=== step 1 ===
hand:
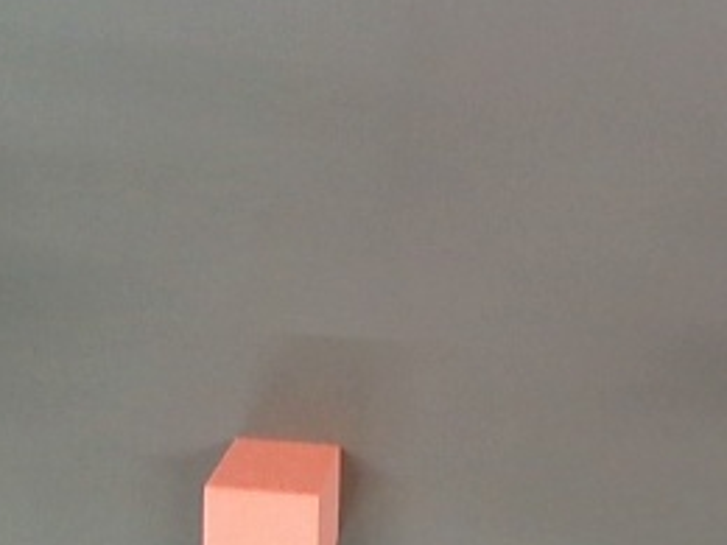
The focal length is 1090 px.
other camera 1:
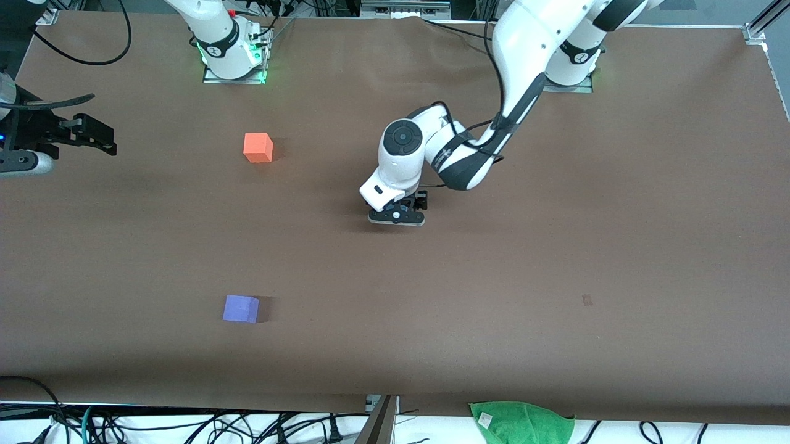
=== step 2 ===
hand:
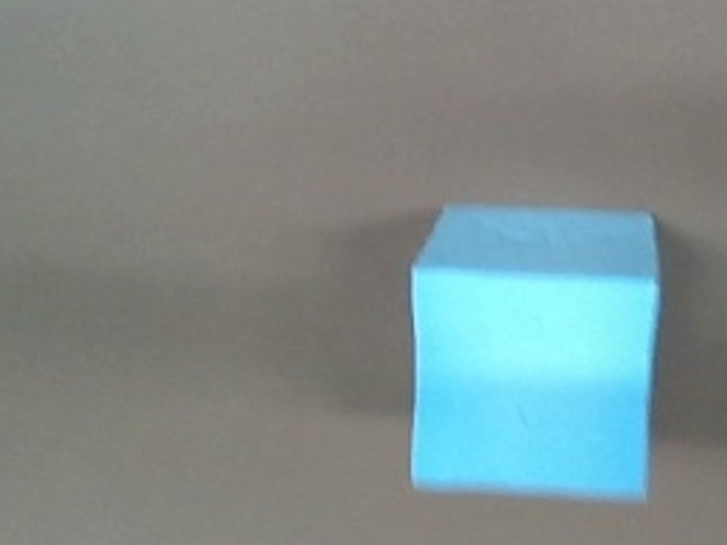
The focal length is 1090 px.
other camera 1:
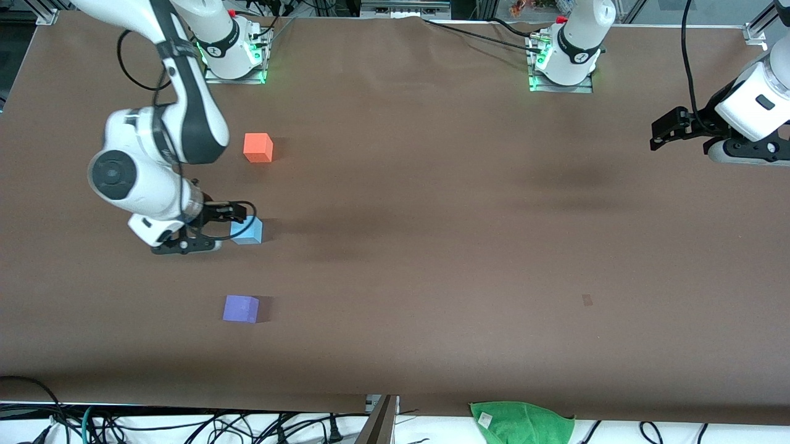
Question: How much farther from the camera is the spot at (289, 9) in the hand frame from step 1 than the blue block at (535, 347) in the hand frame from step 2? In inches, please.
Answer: 11.8 in.

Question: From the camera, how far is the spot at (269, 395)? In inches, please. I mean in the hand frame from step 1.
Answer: 25.1 in.

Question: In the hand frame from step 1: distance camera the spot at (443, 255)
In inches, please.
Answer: 23.5 in.

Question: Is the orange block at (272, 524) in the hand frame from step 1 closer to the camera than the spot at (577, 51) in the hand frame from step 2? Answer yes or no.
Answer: No.

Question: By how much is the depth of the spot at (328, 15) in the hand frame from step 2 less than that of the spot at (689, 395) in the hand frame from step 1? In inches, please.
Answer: 11.2 in.

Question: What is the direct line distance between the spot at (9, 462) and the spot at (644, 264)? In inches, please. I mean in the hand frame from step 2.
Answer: 8.8 in.

